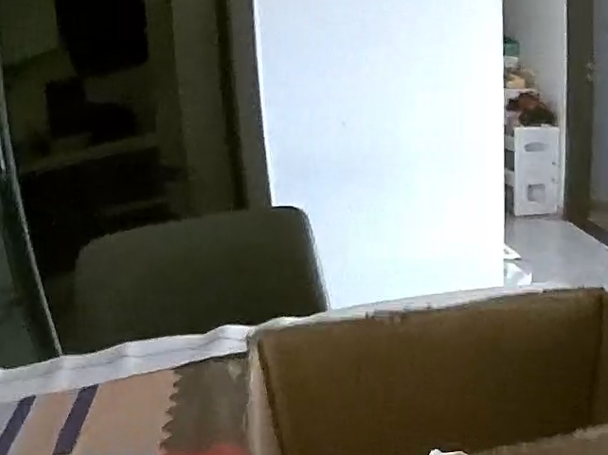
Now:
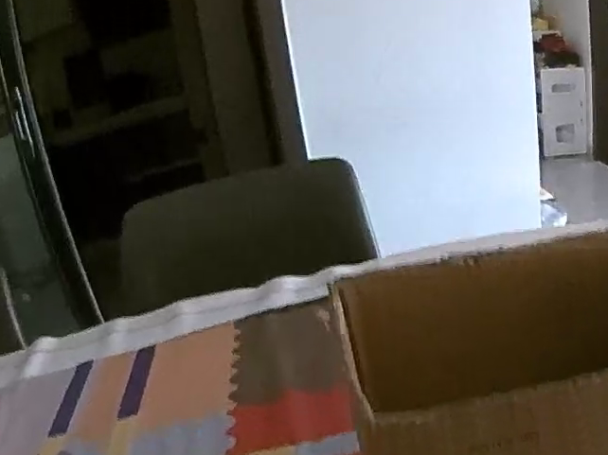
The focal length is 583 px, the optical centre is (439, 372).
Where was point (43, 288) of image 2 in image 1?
[9, 312]
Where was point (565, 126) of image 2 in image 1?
[537, 185]
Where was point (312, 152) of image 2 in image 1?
[275, 199]
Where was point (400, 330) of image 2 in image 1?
[322, 388]
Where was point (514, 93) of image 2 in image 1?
[480, 150]
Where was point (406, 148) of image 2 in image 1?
[371, 200]
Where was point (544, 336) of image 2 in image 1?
[474, 400]
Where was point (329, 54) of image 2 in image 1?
[300, 101]
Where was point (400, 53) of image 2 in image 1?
[370, 104]
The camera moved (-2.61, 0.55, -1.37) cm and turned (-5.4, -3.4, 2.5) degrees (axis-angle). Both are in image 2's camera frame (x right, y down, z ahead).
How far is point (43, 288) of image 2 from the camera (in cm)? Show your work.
In image 1: (9, 312)
Lens distortion: too large to triangulate
Depth by eye ≈ 144.8 cm
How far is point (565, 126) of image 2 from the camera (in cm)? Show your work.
In image 1: (537, 185)
Lens distortion: too large to triangulate
Depth by eye ≈ 340.5 cm
